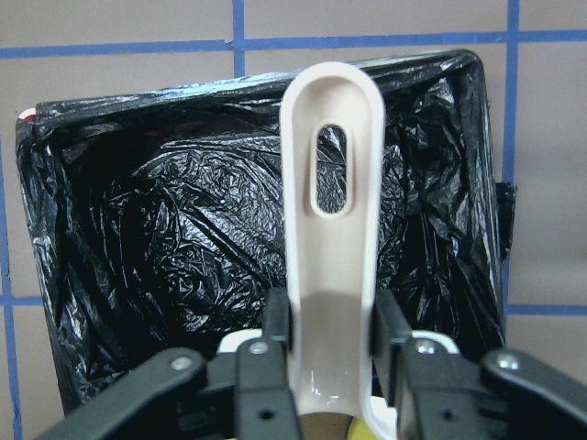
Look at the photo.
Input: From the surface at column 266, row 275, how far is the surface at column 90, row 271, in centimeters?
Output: 14.4 cm
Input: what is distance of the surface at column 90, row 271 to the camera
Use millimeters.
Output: 343 mm
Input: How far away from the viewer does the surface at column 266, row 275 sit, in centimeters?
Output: 37.4 cm
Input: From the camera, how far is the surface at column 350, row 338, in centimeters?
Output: 15.6 cm
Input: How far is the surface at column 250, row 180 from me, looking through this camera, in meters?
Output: 0.366 m
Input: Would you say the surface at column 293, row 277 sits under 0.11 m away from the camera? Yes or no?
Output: No
